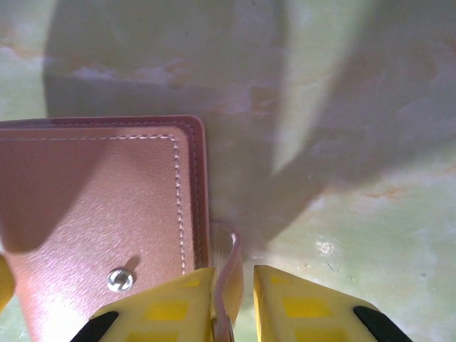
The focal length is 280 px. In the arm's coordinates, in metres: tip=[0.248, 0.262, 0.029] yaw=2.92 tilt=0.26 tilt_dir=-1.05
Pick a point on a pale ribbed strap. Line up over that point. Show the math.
Pale ribbed strap: at (230, 273)
Going straight down, the gripper lands at: (238, 269)
Gap right in the image ≈ -0.001 m
Gap up in the image ≈ 0.005 m
Image right, in the arm's axes = (cos(yaw), sin(yaw)) = (cos(2.92), sin(2.92)) = (-0.976, 0.220)
Image up, in the arm's axes = (-sin(yaw), cos(yaw)) = (-0.220, -0.976)
Move = gap right × image right + gap up × image up = -0.001 × (-0.976, 0.220) + 0.005 × (-0.220, -0.976) = (0.000, -0.005) m
Target = tip + move = (0.248, 0.262) + (0.000, -0.005) = (0.248, 0.257) m
Length of the move = √(0.000² + (-0.005)²) = 0.005 m
Lined up already (within 0.02 m)? 0.005 < 0.02, so yes
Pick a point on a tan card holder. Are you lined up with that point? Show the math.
Tan card holder: at (103, 195)
Going straight down, the gripper lands at: (238, 269)
Gap right in the image ≈ -0.041 m
Gap up in the image ≈ 0.030 m
Image right, in the arm's axes = (cos(yaw), sin(yaw)) = (cos(2.92), sin(2.92)) = (-0.976, 0.220)
Image up, in the arm's axes = (-sin(yaw), cos(yaw)) = (-0.220, -0.976)
Move = gap right × image right + gap up × image up = -0.041 × (-0.976, 0.220) + 0.030 × (-0.220, -0.976) = (0.033, -0.038) m
Target = tip + move = (0.248, 0.262) + (0.033, -0.038) = (0.281, 0.224) m
Length of the move = √(0.033² + (-0.038)²) = 0.050 m
Lined up (within 0.02 m)? 0.050 ≥ 0.02, so no
